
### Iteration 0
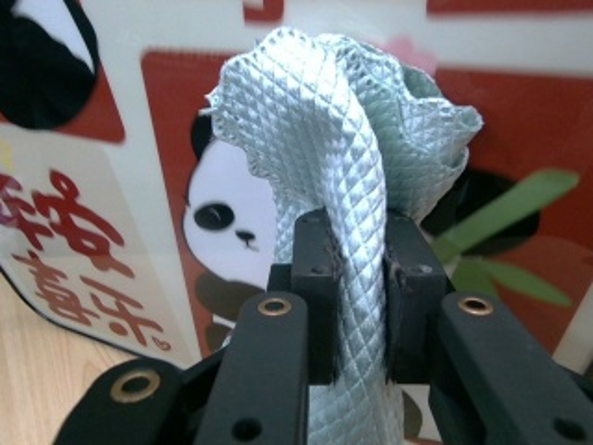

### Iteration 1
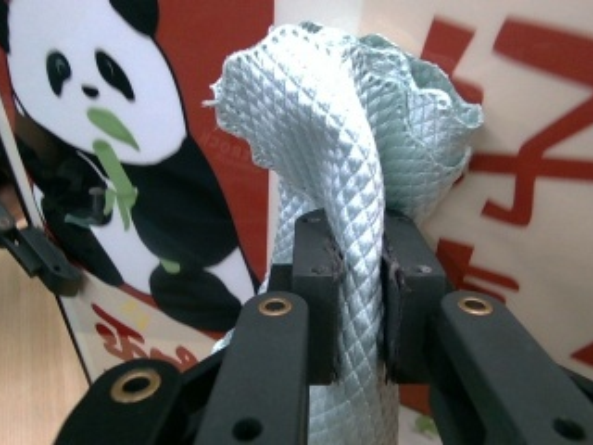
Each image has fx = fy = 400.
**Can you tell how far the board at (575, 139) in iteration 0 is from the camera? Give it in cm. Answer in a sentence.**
The image puts the board at (575, 139) in iteration 0 at a depth of 8.2 cm.

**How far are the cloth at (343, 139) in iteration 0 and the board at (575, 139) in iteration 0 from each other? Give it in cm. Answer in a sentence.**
The Euclidean distance from the cloth at (343, 139) in iteration 0 to the board at (575, 139) in iteration 0 measures 5.0 cm.

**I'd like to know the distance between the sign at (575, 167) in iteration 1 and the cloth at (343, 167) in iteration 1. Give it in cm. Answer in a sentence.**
The estimated distance from the cloth at (343, 167) in iteration 1 to the sign at (575, 167) in iteration 1 is 4.9 cm.

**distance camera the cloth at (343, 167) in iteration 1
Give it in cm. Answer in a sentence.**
In camera coordinates, the cloth at (343, 167) in iteration 1 has a depth of 8.0 cm.

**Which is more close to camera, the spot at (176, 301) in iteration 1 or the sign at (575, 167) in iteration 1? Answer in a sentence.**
Of the spot at (176, 301) in iteration 1 and the sign at (575, 167) in iteration 1, the shallower in depth is the sign at (575, 167) in iteration 1.

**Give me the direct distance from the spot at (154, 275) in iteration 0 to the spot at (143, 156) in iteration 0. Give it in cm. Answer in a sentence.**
Between the spot at (154, 275) in iteration 0 and the spot at (143, 156) in iteration 0, the distance is 6.4 cm.

